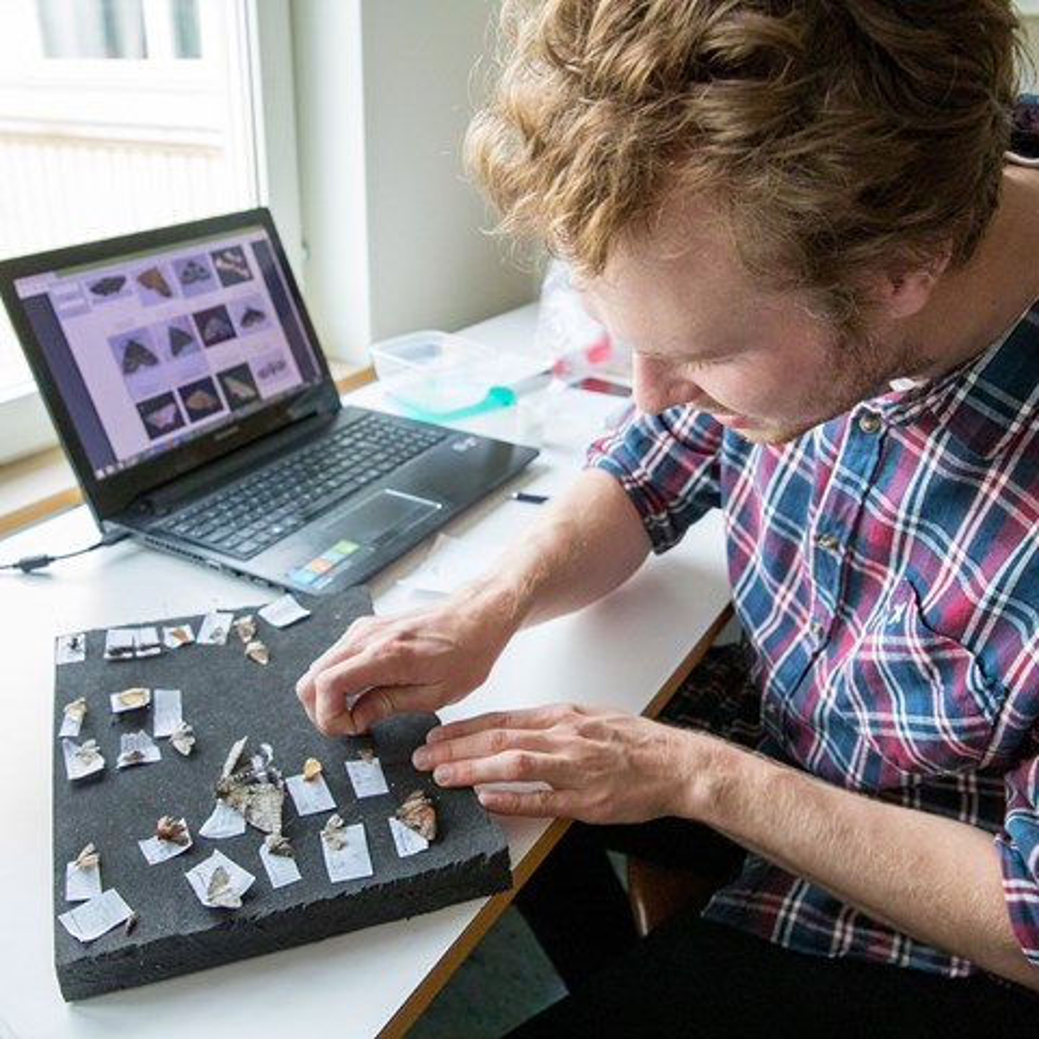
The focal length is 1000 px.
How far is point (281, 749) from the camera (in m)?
0.616
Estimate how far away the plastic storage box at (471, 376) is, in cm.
137.8
